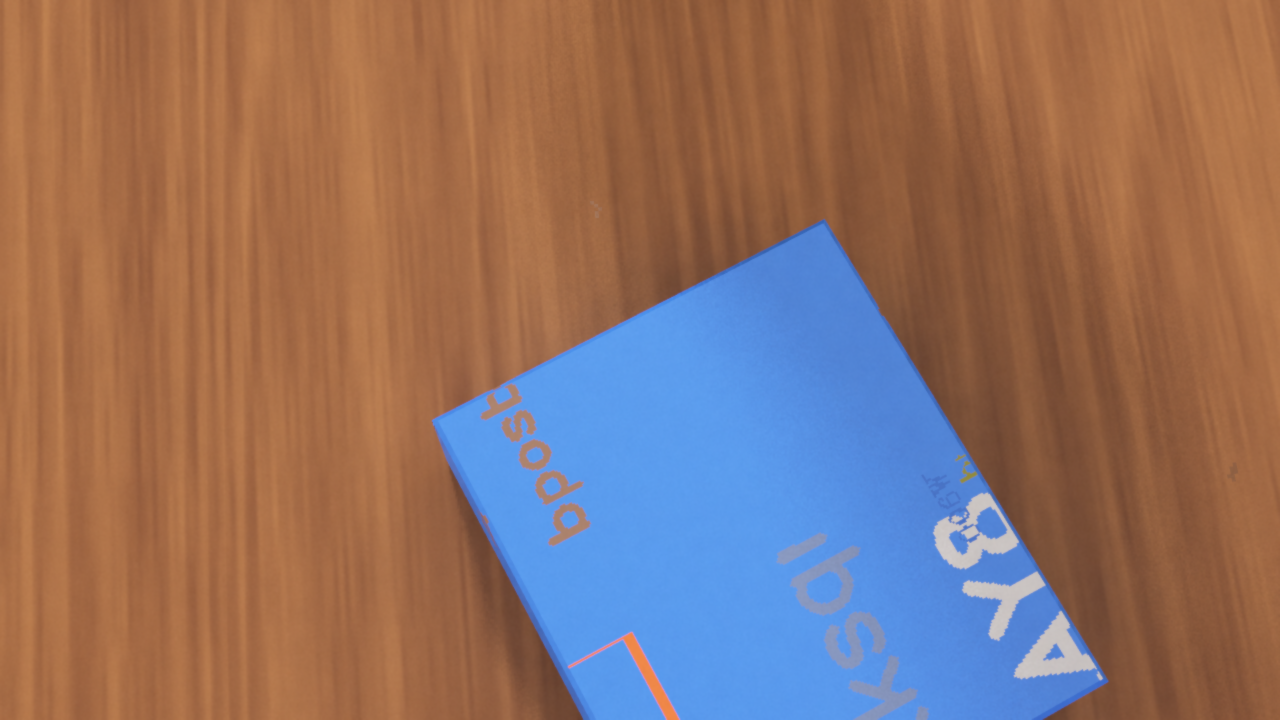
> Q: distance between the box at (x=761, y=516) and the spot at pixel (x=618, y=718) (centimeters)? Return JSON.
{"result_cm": 3.9}
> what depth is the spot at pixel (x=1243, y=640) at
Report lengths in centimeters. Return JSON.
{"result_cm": 31.8}
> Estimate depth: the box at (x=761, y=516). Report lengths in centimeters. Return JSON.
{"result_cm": 29.5}
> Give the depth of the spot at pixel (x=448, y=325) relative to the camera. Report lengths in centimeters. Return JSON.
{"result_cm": 33.4}
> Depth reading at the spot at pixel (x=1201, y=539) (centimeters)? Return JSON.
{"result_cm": 32.3}
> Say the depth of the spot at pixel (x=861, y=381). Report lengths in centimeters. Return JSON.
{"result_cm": 30.2}
